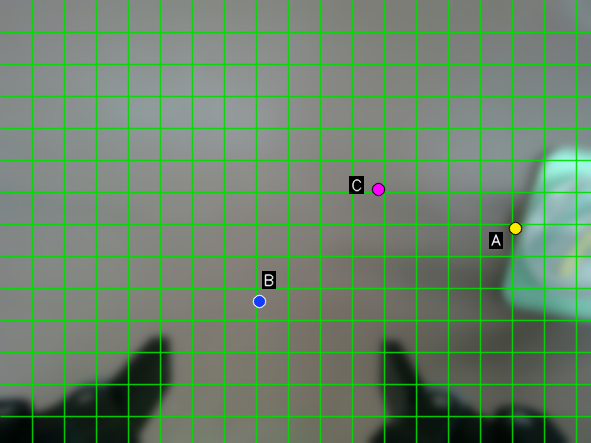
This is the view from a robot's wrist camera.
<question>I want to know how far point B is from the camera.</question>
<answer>617 mm.</answer>
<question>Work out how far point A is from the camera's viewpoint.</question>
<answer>576 mm.</answer>
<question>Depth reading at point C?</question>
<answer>572 mm.</answer>
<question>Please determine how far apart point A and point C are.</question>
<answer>233 mm.</answer>
